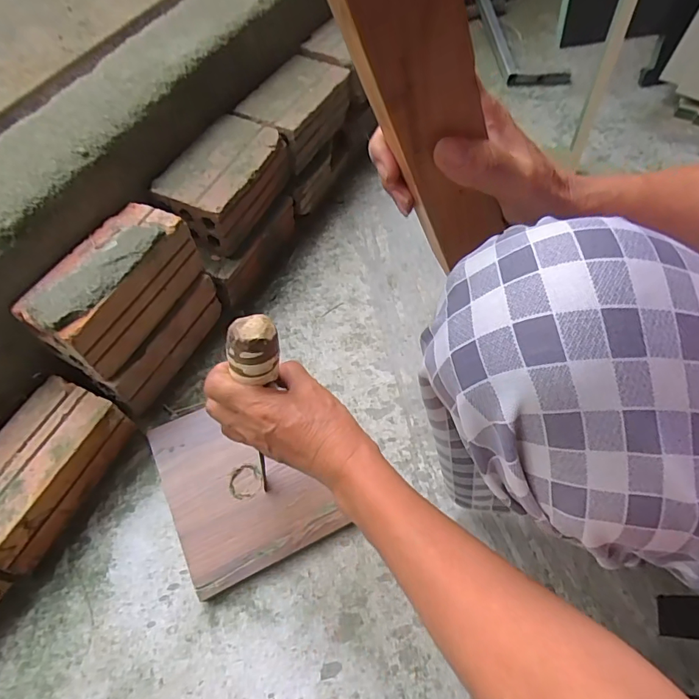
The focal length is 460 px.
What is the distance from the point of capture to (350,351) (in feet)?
1.945

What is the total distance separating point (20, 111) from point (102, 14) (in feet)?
0.852

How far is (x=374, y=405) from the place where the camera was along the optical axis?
555 millimetres

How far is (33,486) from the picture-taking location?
41.9cm

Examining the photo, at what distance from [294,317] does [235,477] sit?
0.742 ft

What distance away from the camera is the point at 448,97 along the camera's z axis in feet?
0.693

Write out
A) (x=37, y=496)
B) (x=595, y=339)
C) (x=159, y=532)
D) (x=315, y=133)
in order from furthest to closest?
(x=315, y=133), (x=159, y=532), (x=37, y=496), (x=595, y=339)

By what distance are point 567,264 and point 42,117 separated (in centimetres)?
54.9

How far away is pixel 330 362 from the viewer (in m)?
0.583

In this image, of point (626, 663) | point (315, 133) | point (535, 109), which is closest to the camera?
point (626, 663)

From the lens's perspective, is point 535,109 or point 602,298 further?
point 535,109

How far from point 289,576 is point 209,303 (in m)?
0.324

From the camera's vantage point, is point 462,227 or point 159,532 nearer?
point 462,227

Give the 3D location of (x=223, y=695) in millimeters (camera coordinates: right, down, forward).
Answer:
(-111, 306, 407)

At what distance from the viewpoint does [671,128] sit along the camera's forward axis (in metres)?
0.893

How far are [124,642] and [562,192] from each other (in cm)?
51.6

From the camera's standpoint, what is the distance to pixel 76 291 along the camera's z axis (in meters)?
0.422

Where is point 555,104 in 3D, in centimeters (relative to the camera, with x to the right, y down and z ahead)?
(40.7, -48.4, 91.0)

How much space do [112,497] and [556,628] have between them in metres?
0.450

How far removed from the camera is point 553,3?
1.129 meters

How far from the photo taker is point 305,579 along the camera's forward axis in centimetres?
45.4

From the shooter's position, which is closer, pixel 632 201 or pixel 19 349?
pixel 632 201

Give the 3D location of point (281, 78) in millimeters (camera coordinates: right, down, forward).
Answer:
(-98, -388, 667)
